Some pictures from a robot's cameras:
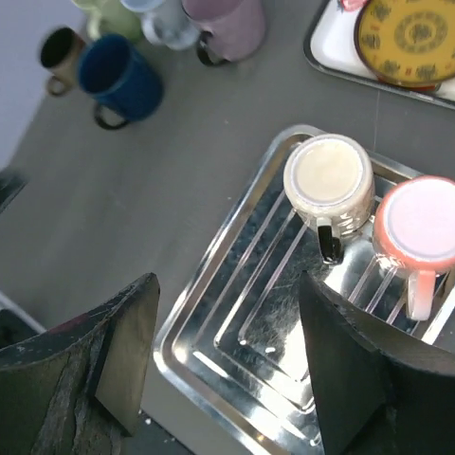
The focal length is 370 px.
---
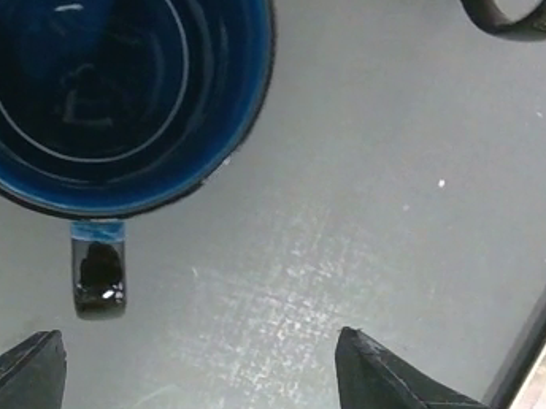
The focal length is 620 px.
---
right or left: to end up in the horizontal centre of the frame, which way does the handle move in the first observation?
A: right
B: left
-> B: left
